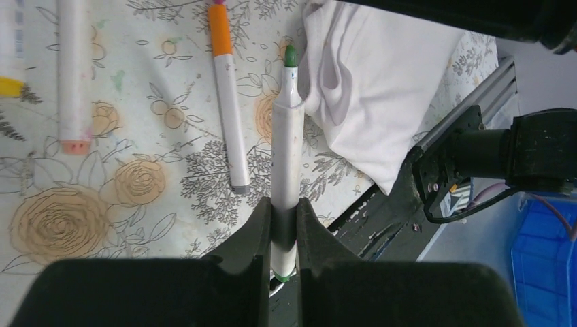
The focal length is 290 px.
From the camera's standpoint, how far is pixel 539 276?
1.828 ft

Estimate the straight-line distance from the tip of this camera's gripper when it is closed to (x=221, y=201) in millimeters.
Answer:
68

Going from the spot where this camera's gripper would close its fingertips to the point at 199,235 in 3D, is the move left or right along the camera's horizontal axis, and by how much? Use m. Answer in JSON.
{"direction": "left", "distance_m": 0.056}

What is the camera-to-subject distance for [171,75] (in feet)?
0.579

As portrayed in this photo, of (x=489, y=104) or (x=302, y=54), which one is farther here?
(x=489, y=104)

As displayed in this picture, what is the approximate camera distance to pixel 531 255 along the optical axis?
1.803 ft

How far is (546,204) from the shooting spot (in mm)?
623

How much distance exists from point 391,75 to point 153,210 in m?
0.233

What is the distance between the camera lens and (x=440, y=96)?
0.388 metres

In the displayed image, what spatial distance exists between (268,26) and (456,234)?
0.397 m

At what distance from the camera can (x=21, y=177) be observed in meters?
0.137

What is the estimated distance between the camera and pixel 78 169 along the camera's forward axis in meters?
0.150

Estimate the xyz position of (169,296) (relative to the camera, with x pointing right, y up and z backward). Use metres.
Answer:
(-0.013, -0.014, -0.032)

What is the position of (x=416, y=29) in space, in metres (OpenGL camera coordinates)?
(0.123, 0.133, -0.283)

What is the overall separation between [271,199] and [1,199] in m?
0.124

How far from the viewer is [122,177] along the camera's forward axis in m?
0.162

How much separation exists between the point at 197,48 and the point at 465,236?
465 millimetres

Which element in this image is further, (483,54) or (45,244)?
(483,54)

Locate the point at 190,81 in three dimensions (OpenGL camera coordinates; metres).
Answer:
(-0.062, 0.053, -0.184)

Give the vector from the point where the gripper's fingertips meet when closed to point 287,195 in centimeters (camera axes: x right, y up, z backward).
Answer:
(0.2, 0.7, 2.7)

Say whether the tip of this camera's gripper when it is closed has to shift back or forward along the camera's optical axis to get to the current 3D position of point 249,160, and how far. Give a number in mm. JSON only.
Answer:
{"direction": "forward", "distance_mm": 63}

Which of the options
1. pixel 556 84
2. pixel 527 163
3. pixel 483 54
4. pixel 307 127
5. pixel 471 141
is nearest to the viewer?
pixel 307 127

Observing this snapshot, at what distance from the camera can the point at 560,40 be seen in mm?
75

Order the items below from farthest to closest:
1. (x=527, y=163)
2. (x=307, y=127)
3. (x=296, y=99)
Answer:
(x=527, y=163) > (x=307, y=127) > (x=296, y=99)

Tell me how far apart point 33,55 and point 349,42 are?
206 millimetres

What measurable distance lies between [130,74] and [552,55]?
68.4cm

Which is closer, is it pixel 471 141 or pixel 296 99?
pixel 296 99
